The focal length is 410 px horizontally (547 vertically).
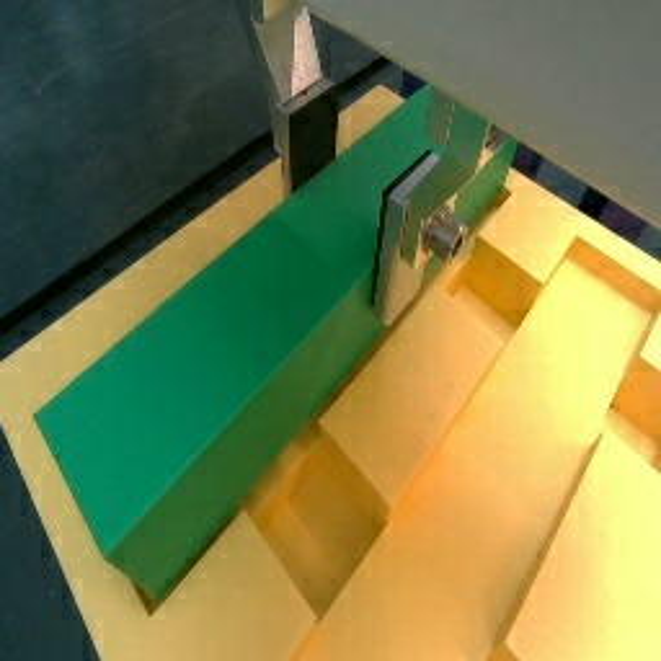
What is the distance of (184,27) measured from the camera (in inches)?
10.56

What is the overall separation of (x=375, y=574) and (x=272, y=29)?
4.96 inches

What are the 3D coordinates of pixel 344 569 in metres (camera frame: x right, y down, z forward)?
(0.008, 0.062, 0.141)

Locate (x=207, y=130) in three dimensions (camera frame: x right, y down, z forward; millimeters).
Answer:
(-79, -105, 278)

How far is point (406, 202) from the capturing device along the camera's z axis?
0.346ft

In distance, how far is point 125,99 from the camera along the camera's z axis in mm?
251

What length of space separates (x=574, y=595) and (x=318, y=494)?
8.4 cm

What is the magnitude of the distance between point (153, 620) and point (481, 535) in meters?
0.102

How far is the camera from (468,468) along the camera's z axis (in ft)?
0.470

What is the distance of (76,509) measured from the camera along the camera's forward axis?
4.93 inches

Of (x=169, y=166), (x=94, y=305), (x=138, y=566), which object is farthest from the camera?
(x=169, y=166)

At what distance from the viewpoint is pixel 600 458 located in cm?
13.5

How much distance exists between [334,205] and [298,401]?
5.1 centimetres

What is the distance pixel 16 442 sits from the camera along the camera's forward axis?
13.5 cm

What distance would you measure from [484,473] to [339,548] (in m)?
0.055

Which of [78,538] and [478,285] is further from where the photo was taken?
[478,285]

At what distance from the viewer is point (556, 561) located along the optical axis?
11.9 cm

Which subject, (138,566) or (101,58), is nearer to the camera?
(138,566)

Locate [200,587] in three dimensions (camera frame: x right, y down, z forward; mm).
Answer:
(-35, 55, 115)

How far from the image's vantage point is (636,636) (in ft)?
0.363

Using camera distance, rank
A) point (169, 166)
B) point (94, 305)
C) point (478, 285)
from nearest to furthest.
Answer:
point (94, 305)
point (478, 285)
point (169, 166)

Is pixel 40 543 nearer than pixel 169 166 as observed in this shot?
Yes

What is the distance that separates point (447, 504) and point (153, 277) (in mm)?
134
